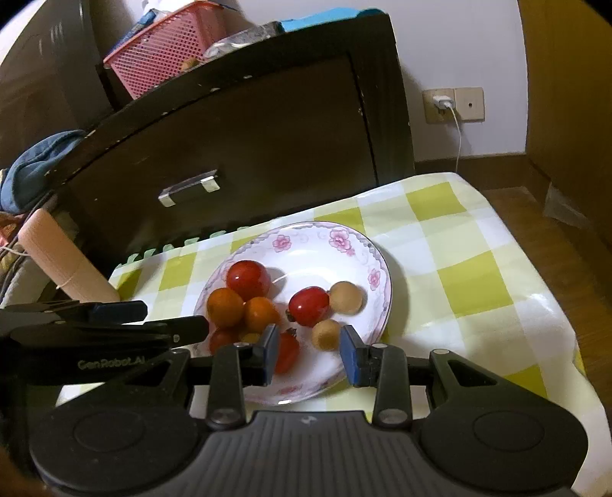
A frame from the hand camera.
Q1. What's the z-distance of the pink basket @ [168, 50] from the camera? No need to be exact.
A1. 37 cm.

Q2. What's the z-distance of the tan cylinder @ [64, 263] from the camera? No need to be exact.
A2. 26 cm.

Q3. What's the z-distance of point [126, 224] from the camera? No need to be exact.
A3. 38 cm.

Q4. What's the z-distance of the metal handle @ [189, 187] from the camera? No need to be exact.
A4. 32 cm.

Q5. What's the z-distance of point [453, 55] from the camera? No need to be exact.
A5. 47 cm.

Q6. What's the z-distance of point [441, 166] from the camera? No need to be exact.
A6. 68 cm.

